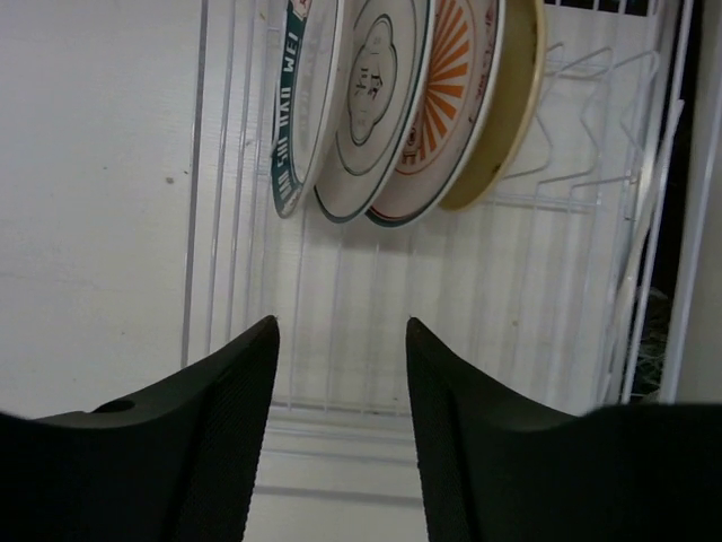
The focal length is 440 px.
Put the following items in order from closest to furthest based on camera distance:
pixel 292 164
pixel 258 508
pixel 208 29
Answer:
pixel 292 164
pixel 208 29
pixel 258 508

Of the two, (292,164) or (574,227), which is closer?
(292,164)

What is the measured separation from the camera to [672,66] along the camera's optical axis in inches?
14.34

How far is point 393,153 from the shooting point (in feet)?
0.736

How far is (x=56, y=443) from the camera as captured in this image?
4.4 centimetres

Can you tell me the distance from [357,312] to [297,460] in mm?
146

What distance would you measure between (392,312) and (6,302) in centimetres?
33.9

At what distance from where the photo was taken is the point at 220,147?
1.215 ft

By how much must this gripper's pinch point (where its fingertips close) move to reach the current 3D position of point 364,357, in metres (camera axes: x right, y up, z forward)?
(0.009, -0.053, 0.239)

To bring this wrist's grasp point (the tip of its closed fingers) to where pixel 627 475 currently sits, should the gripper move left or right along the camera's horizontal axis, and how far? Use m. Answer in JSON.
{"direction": "right", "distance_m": 0.026}

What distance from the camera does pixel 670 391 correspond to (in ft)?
1.251

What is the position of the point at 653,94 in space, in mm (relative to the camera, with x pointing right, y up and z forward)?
(245, 154, 366)

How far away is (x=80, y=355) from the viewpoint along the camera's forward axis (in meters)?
0.389

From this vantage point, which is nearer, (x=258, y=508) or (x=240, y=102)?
(x=240, y=102)

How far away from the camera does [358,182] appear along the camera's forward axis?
275mm

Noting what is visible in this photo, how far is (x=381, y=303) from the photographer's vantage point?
0.384m

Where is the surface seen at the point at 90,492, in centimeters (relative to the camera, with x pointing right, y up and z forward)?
(-3.2, -2.5, 5.1)

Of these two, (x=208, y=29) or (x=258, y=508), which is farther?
(x=258, y=508)

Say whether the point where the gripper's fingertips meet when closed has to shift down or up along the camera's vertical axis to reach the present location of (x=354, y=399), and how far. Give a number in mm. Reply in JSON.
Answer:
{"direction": "down", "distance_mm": 91}

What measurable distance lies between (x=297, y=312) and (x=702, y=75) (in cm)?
39.6

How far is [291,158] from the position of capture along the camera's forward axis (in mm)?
319

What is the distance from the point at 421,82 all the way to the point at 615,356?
0.309 m

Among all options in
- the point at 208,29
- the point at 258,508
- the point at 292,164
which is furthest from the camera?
the point at 258,508

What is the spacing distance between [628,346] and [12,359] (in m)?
0.547

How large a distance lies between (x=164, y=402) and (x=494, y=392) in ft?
0.201

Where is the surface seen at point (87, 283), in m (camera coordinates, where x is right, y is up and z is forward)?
(-0.239, -0.005, 0.383)

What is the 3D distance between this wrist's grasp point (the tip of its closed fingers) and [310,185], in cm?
13.2
